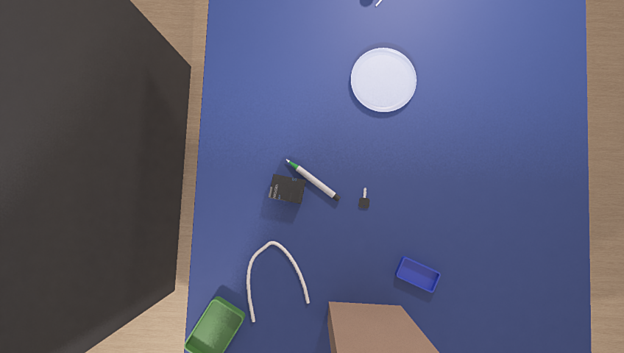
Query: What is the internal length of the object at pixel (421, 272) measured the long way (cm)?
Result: Approx. 8 cm.
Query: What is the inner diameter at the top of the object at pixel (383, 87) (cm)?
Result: Approx. 14 cm.
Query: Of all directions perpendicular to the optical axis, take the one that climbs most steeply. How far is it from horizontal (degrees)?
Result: Approx. 4°.
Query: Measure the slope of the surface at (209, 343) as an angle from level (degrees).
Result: Approx. 0°.
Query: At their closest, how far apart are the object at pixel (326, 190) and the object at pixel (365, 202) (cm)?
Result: Approx. 4 cm.
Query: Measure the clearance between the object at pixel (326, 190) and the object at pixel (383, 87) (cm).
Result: Approx. 19 cm.
